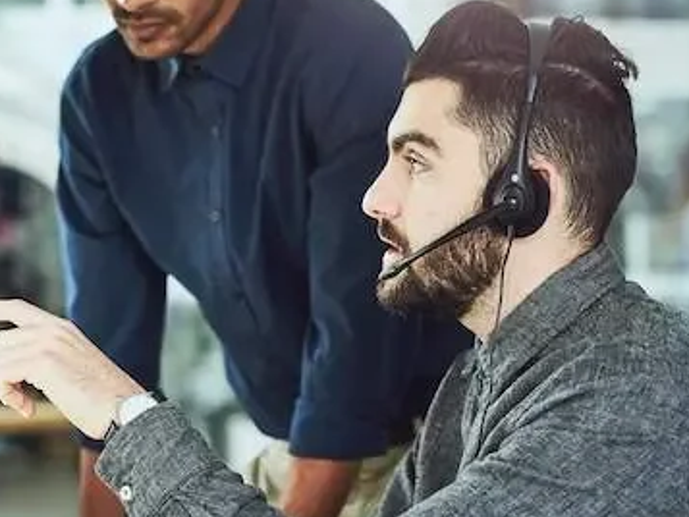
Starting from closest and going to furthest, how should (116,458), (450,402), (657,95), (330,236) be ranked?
1. (116,458)
2. (450,402)
3. (330,236)
4. (657,95)

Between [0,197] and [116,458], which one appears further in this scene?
[0,197]

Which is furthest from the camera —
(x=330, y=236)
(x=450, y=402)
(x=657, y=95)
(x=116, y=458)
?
(x=657, y=95)

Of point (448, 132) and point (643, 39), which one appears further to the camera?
point (643, 39)

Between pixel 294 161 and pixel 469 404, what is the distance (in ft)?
2.04

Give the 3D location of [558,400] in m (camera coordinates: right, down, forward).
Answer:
(0.17, 0.11, 1.49)

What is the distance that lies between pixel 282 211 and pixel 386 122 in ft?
0.56

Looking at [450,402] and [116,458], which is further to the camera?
[450,402]

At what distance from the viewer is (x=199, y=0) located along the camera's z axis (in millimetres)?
2171

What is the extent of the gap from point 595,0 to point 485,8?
201 cm

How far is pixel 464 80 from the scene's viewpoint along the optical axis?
65.1 inches

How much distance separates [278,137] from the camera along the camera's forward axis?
2.23 meters

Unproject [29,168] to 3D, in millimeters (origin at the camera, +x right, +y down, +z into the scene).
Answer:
(-648, -186, 3817)

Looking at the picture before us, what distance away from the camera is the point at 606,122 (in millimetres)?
1644

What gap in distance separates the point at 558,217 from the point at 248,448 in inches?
82.7

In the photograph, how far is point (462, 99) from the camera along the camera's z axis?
1651 millimetres

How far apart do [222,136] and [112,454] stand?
84cm

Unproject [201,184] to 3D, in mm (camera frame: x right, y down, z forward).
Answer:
(-176, -92, 2299)

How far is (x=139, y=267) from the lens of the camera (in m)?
2.42

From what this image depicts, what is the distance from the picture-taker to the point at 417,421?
2.27 meters

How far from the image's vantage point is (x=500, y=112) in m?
1.63

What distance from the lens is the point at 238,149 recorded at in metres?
2.26

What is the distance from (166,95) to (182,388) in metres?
1.36
